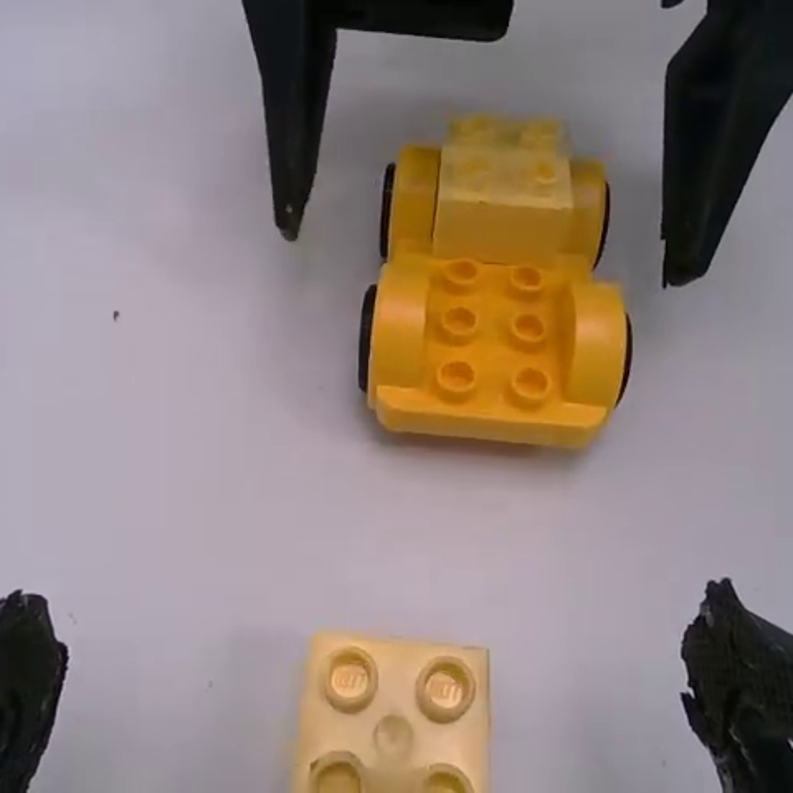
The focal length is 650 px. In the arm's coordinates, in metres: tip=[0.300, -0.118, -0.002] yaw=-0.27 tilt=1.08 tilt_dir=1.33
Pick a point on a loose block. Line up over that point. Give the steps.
Loose block: pixel (395, 719)
Going straight down, the gripper lands at: (375, 671)
Offset right in the image ≈ 0.003 m
Offset up in the image ≈ -0.007 m
Image right, in the arm's axes = (cos(yaw), sin(yaw)) = (cos(-0.27), sin(-0.27)) = (0.964, -0.267)
Image up, in the arm's axes = (-sin(yaw), cos(yaw)) = (0.267, 0.964)
Move = offset right × image right + offset up × image up = 0.003 × (0.964, -0.267) + (-0.007) × (0.267, 0.964) = (0.001, -0.008) m
Target = tip + move = (0.300, -0.118) + (0.001, -0.008) = (0.301, -0.126) m
Length of the move = √(0.001² + (-0.008)²) = 0.008 m
Lined up before the move (within 0.02 m)? 0.008 < 0.02, so yes
